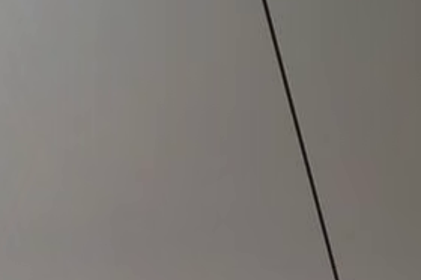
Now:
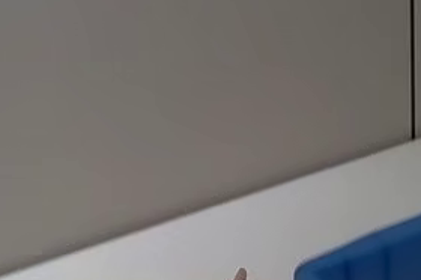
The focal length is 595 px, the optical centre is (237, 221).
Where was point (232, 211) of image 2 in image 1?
out of view
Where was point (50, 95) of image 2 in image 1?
out of view
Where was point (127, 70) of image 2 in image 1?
out of view
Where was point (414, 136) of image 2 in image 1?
out of view
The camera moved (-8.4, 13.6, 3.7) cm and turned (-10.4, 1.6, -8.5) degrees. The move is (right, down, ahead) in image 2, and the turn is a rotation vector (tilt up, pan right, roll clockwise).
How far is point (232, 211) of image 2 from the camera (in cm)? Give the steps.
In image 1: out of view, so can't triangulate
Depth by eye ~ 50.0 cm
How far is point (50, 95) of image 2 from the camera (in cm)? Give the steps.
In image 1: out of view, so can't triangulate
Depth by eye ~ 43.4 cm
